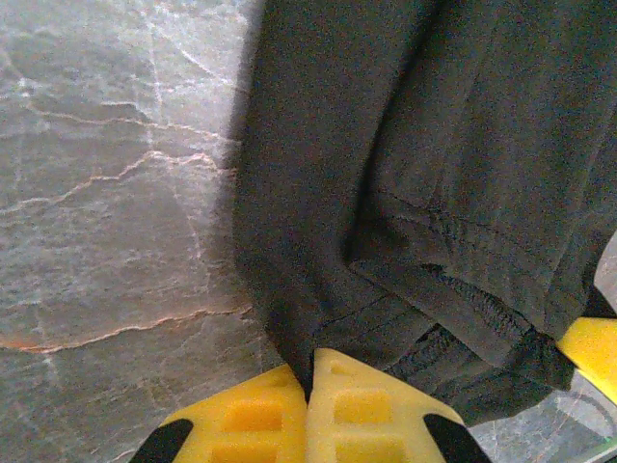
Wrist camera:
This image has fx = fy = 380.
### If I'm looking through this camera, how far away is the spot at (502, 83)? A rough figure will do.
116 mm, roughly.

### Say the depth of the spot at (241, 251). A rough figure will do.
90 mm from the camera.

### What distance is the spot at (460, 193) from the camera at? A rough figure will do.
Roughly 118 mm.

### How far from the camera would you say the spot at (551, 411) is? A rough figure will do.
I'd say 216 mm.

